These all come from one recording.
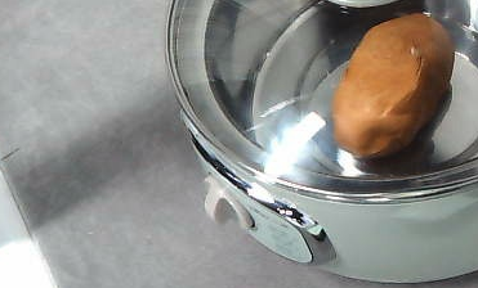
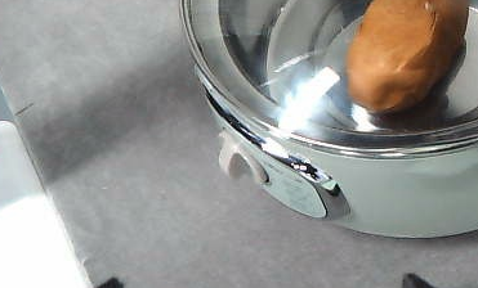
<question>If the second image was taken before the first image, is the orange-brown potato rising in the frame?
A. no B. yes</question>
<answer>A.</answer>
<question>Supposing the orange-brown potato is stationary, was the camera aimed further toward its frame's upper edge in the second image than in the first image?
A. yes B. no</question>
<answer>B.</answer>
